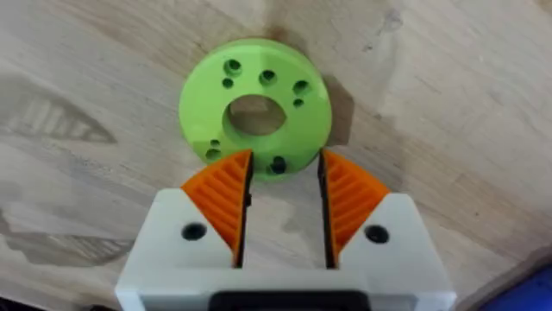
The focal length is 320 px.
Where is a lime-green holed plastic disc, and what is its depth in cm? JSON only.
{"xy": [254, 67], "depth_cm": 18.2}
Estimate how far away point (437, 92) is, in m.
0.19
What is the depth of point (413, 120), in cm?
20.2
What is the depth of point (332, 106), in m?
0.20
